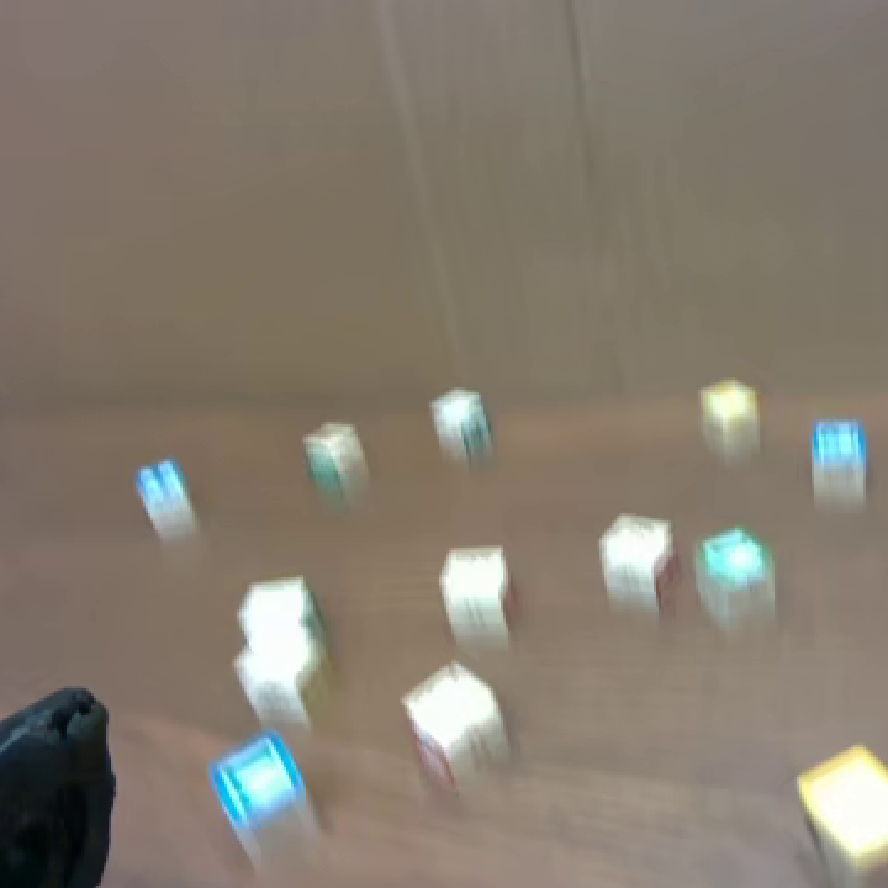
(1) If you scanned the image starting at its right edge, which would you reach last, the yellow cube at x=852, y=790 or the white cube at x=452, y=706?
Solution: the white cube
(2) Which way should the yellow cube at x=852, y=790 slide to get farther from the centre of the photo, right or left?
Solution: right
